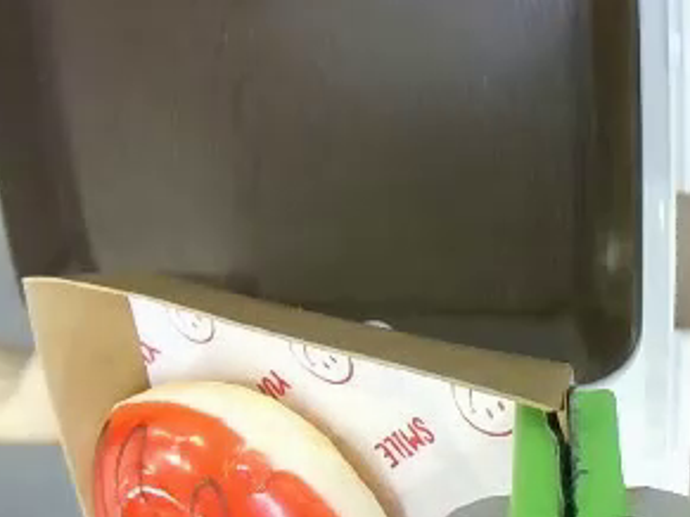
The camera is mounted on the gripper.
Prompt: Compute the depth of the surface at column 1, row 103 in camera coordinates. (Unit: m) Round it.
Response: roughly 0.37 metres

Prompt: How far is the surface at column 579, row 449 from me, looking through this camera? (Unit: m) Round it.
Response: roughly 0.13 metres

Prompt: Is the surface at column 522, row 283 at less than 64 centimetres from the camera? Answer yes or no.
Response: yes

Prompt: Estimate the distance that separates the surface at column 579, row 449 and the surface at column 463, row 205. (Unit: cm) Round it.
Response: roughly 21 centimetres

